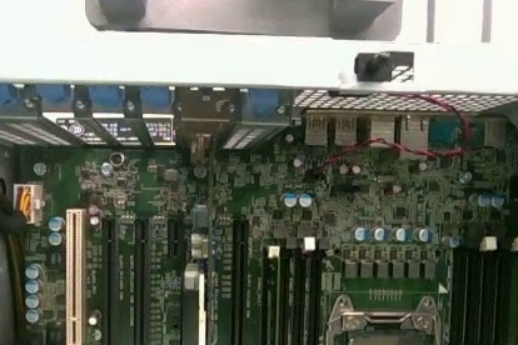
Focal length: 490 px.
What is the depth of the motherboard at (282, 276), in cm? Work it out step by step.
Physical size ≈ 27.4 cm
Edge pixels: (26, 271), (456, 280)
Size in the image = √((456 - 26)² + (280 - 271)²) = 430 px
Depth = focal length × physical size / size in the image = 490 × 27.4 / 430 = 31.2 cm
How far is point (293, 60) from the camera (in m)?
0.159
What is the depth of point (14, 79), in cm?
15.7
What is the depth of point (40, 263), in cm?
30.7
